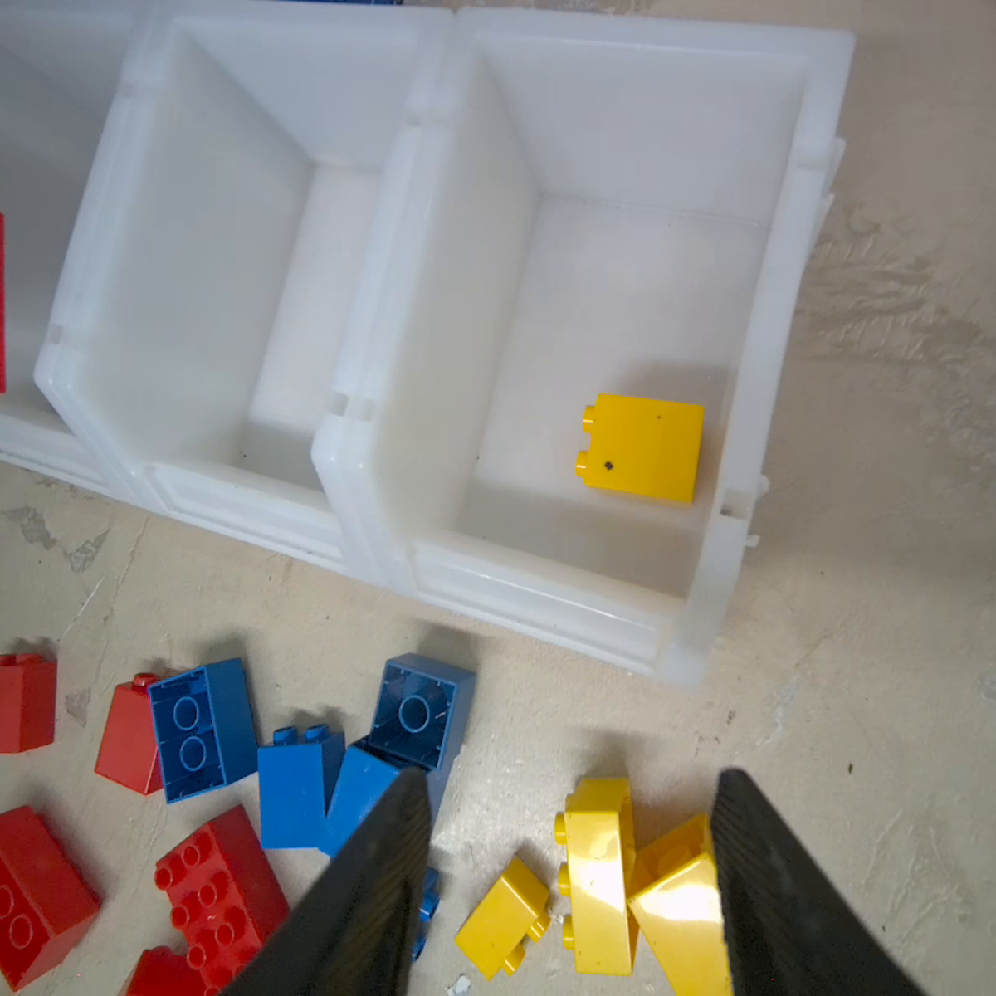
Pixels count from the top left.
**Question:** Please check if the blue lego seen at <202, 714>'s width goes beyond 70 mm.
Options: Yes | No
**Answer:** No

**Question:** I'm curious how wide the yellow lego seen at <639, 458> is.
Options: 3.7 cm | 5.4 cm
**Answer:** 3.7 cm

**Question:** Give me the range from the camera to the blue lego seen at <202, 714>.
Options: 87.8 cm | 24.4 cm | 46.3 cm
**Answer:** 24.4 cm

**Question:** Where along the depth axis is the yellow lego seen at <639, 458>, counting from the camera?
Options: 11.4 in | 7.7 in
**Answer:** 7.7 in

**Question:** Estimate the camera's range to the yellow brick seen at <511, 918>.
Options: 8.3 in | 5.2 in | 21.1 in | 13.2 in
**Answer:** 8.3 in

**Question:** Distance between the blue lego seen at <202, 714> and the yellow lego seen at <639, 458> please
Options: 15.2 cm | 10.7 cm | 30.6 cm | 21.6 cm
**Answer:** 21.6 cm

